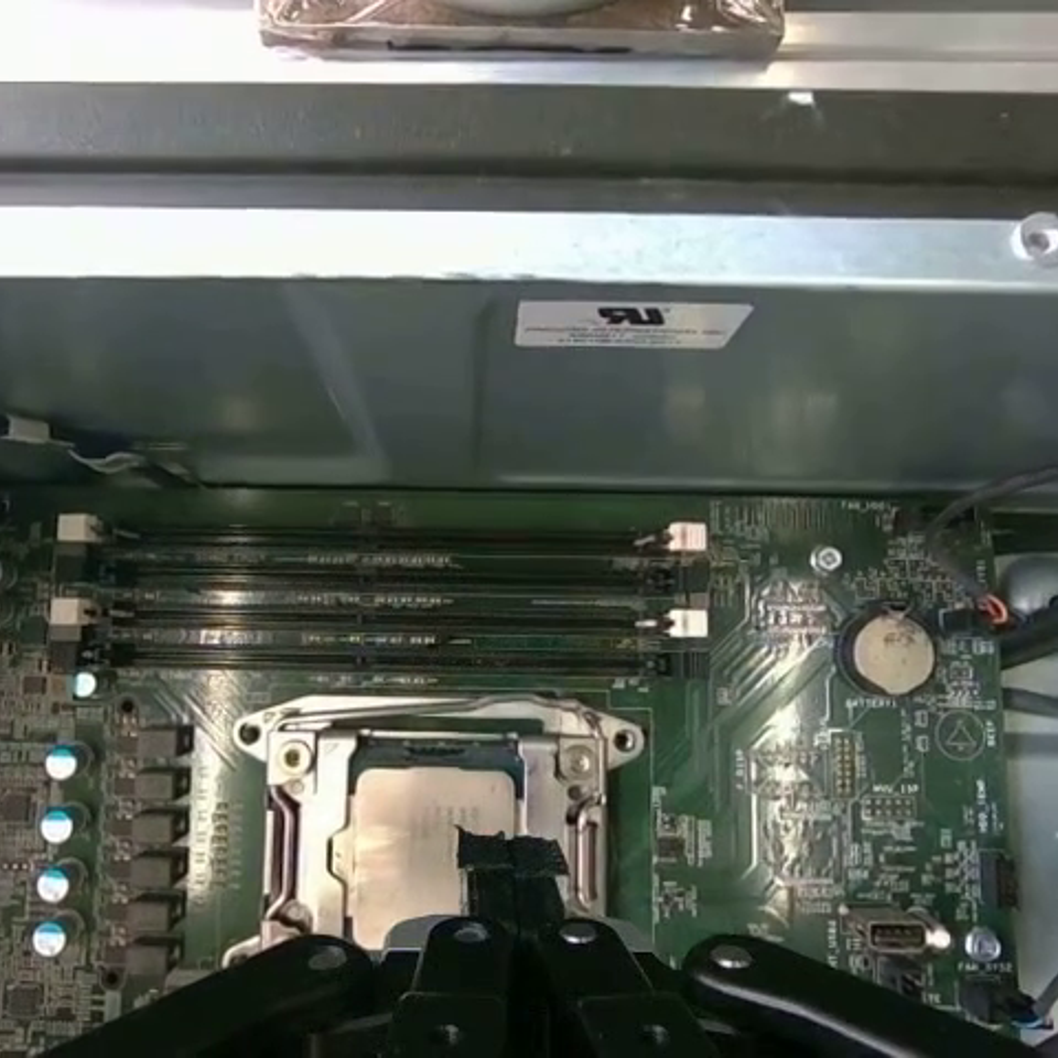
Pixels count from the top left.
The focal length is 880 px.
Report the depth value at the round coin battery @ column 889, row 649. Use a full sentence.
The distance from the camera to the round coin battery @ column 889, row 649 is 217 millimeters.
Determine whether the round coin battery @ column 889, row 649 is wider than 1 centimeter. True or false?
true
